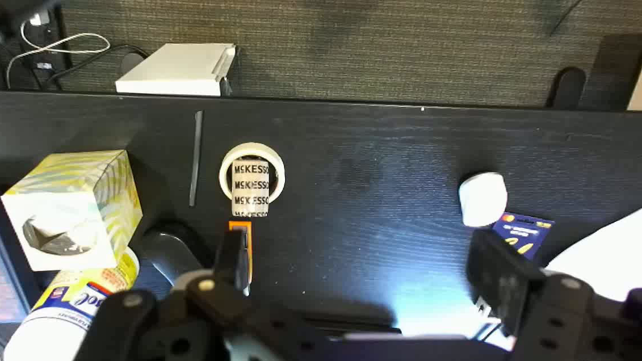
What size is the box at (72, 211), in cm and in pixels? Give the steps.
True size ≈ 16.4 cm
Endpoints: (69, 153), (75, 268)
Size in the image = √((75 - 69)² + (268 - 153)²) = 115 px
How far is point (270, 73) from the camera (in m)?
1.27
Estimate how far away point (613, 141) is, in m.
0.60
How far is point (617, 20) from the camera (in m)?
1.21
